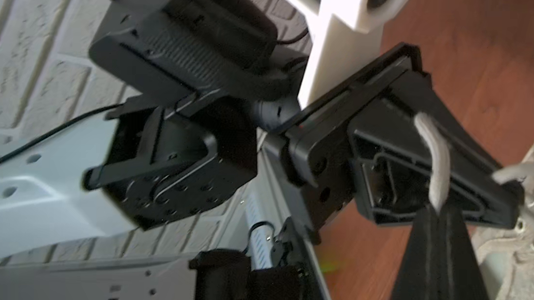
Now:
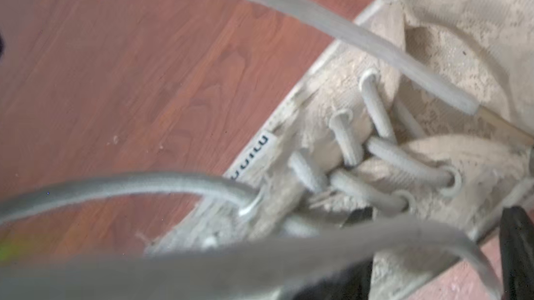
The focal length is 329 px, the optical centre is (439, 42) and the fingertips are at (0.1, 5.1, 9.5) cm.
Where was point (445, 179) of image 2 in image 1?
out of view
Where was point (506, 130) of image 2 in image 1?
out of view
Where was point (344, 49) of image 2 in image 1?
out of view
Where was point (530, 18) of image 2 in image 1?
out of view
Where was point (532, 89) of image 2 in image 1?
out of view
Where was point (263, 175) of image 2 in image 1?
[532, 191]
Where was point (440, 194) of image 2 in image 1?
out of view
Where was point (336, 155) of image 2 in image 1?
out of view
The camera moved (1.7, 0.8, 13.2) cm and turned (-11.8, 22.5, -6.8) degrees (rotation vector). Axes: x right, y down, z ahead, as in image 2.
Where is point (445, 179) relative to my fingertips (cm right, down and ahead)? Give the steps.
In image 1: out of view, so can't triangulate
Depth ≈ 9.9 cm
Right of the camera ≈ 0.2 cm
Down from the camera ≈ 3.8 cm
Offset = (right, down, depth) - fingertips = (0.2, 3.8, 9.9) - (0.1, 5.1, 9.5) = (0.1, -1.3, 0.4) cm
Would the fingertips close on that exact spot? maybe
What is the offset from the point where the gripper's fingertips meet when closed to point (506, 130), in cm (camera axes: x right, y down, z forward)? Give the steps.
In image 1: out of view, so can't triangulate
Depth ≈ 10.0 cm
Right of the camera ≈ 2.1 cm
Down from the camera ≈ 2.5 cm
Offset = (right, down, depth) - fingertips = (2.1, 2.5, 10.0) - (0.1, 5.1, 9.5) = (2.0, -2.6, 0.5) cm
Would the fingertips close on that exact spot? no
